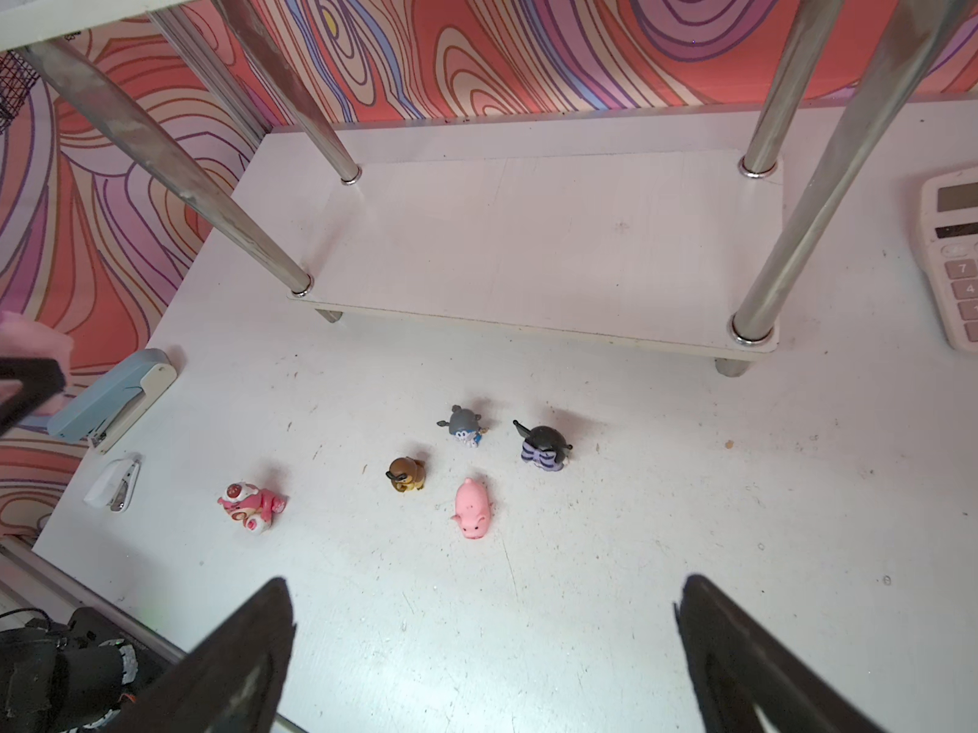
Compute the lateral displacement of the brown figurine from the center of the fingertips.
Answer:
Estimate: 76 millimeters left.
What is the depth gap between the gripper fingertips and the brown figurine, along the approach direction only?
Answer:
Around 250 millimeters forward.
